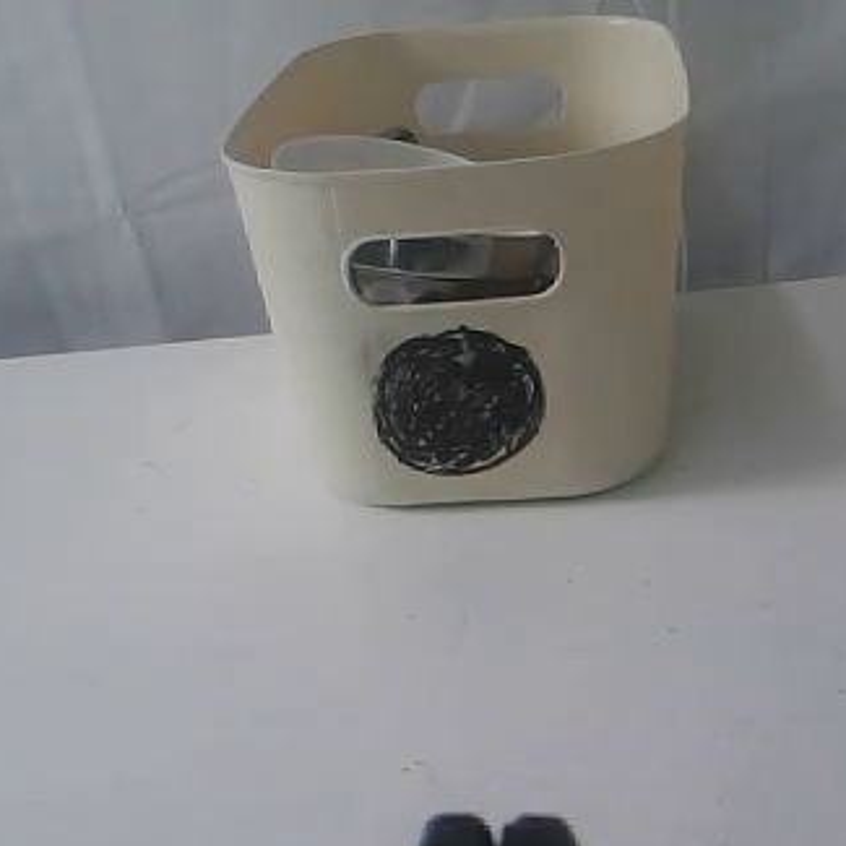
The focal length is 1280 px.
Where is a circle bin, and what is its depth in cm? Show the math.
Location: (451, 391)
Edge pixels: (258, 275), (679, 250)
Size in pixels = √((679 − 258)² + (275 − 250)²) = 422 px
True size ≈ 15.8 cm
Distance from the camera = focal length × true size / size in pixels = 1280 × 15.8 / 422 = 47.9 cm
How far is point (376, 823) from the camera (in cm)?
37.4
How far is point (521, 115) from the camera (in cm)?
67.0
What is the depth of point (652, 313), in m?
0.489
